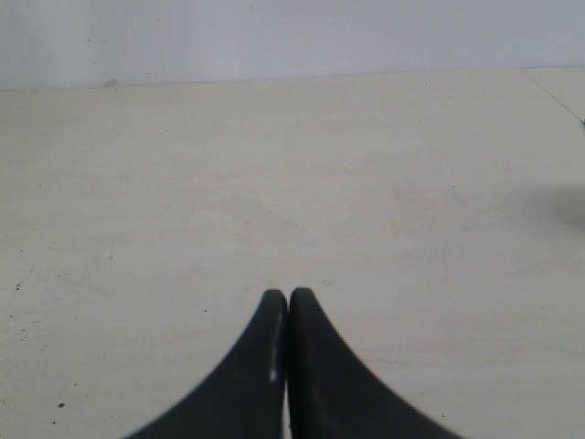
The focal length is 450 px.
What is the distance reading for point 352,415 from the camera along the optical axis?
6.4 cm

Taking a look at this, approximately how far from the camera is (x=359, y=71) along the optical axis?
66.6 cm

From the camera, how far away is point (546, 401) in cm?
27.3

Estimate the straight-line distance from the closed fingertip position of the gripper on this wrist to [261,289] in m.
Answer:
0.233

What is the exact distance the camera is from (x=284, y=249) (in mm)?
384

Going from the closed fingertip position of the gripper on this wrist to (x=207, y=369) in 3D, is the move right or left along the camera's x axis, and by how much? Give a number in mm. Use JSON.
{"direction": "left", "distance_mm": 55}

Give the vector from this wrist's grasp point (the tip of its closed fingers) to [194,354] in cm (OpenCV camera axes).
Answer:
(-6.5, 7.1, 18.5)

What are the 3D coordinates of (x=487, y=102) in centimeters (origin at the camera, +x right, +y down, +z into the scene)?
(25.7, -12.9, 59.5)

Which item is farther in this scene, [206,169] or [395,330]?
[206,169]

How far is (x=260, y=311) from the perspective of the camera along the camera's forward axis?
10.1 cm

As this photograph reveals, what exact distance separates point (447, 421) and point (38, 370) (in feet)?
0.853

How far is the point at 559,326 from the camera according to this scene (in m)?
0.315

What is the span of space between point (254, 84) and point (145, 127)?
18.0 centimetres

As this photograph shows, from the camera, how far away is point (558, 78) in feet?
2.132

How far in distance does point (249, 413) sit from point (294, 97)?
0.589 m

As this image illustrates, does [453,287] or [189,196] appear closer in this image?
[453,287]

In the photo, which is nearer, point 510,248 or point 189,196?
point 510,248

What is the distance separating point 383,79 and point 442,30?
0.101 m

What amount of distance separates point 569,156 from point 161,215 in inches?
16.87

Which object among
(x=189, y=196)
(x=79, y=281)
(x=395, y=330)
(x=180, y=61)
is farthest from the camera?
(x=180, y=61)

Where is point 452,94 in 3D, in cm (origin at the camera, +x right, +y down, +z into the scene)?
(22.0, -14.5, 61.8)

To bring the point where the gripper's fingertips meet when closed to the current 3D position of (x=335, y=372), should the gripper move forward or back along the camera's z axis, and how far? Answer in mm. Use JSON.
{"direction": "back", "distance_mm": 42}

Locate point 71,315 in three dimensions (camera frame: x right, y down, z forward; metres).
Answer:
(-0.162, 0.084, 0.335)

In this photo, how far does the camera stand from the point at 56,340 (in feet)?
1.041

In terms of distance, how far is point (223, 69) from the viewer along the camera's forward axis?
0.656 meters

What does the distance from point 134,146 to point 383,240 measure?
0.314 meters

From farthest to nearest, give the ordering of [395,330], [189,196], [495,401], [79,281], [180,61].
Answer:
[180,61], [189,196], [79,281], [395,330], [495,401]
